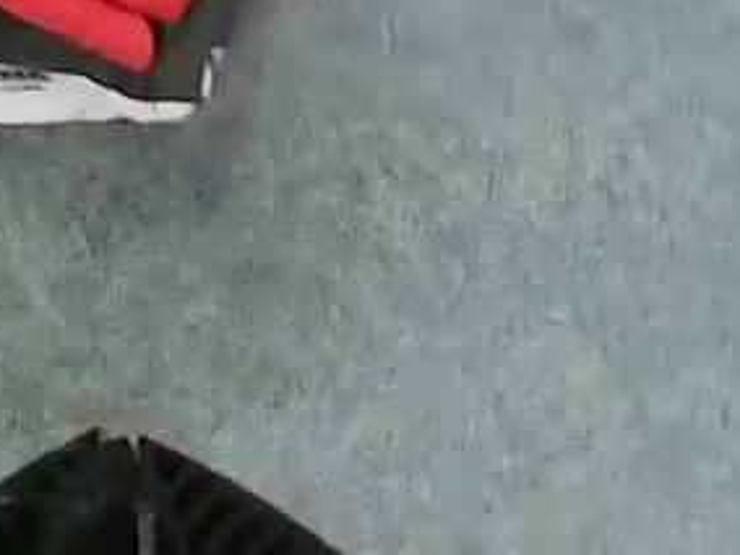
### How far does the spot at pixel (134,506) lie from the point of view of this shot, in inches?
4.9 in or so.

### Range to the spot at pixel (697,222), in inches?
It's 17.5 in away.

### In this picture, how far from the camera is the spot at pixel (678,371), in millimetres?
About 438 mm.

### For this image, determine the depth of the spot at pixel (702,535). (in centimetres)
It's about 44.5 cm away.

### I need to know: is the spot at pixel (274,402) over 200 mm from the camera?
Yep.

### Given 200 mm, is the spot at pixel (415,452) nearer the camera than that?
Nope.

